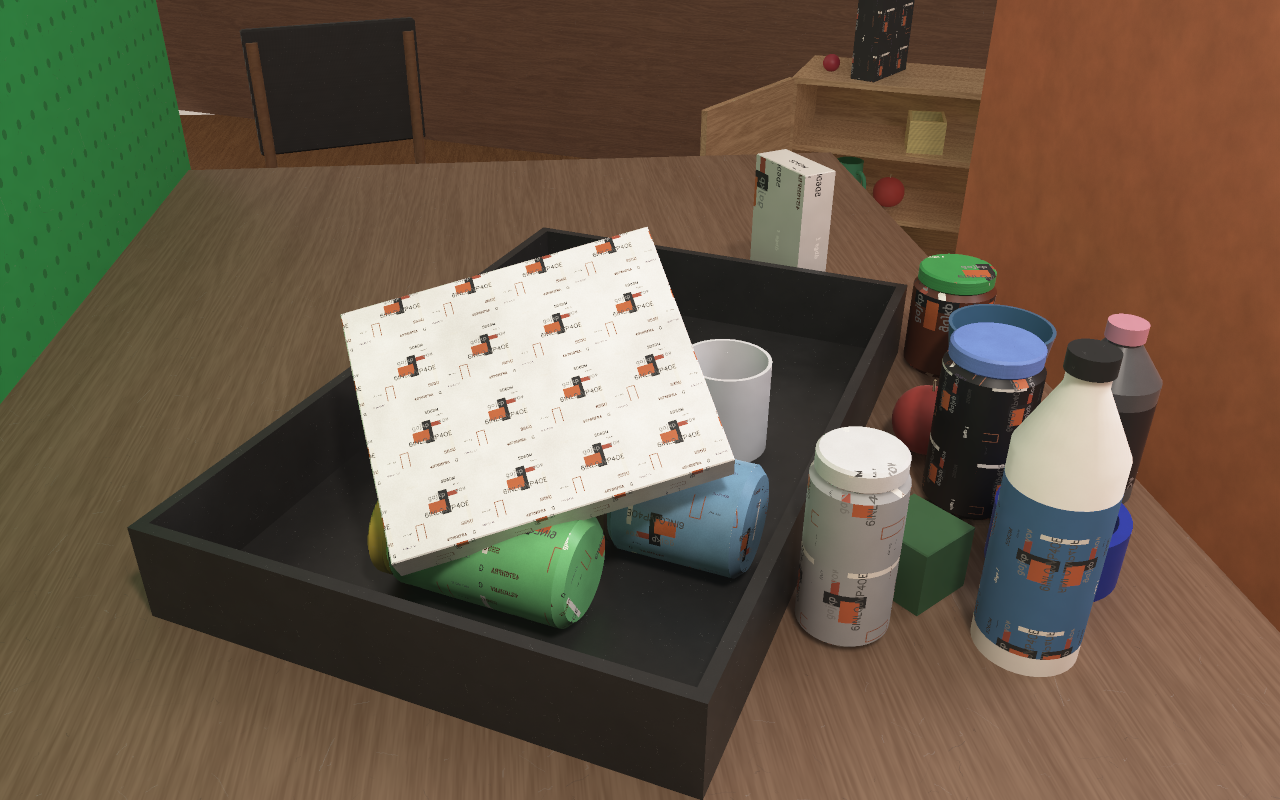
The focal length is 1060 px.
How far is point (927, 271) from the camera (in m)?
1.001
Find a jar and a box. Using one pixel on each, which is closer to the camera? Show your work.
Jar: pixel (942, 298), depth ~ 99.2 cm
Box: pixel (530, 400), depth ~ 70.9 cm
Compare the depths: 70.9 < 99.2
Closer to the camera: box
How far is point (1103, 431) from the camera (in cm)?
60.8
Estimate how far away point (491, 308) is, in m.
0.743
